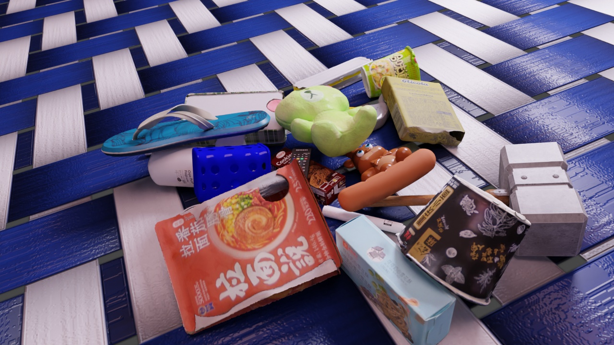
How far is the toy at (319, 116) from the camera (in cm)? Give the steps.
Endpoints: (283, 98), (366, 139)
Physical size ≈ 16.7 cm
Size in the image = √((366 - 283)² + (139 - 98)²) = 93 px
Focal length ≈ 440 px
Depth = focal length × physical size / size in the image = 440 × 16.7 / 93 = 79.0 cm
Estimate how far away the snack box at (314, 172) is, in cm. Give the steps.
Endpoints: (278, 151), (337, 196)
Physical size ≈ 12.9 cm
Size in the image = √((337 - 278)² + (196 - 151)²) = 74 px
Depth = focal length × physical size / size in the image = 440 × 12.9 / 74 = 76.7 cm
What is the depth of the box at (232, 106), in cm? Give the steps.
Endpoints: (184, 101), (282, 98)
Physical size ≈ 19.6 cm
Size in the image = √((282 - 184)² + (101 - 98)²) = 98 px
Depth = focal length × physical size / size in the image = 440 × 19.6 / 98 = 88.0 cm
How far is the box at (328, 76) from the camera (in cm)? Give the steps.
Endpoints: (296, 89), (369, 59)
Physical size ≈ 18.5 cm
Size in the image = √((369 - 296)² + (89 - 59)²) = 79 px
Depth = focal length × physical size / size in the image = 440 × 18.5 / 79 = 103.0 cm
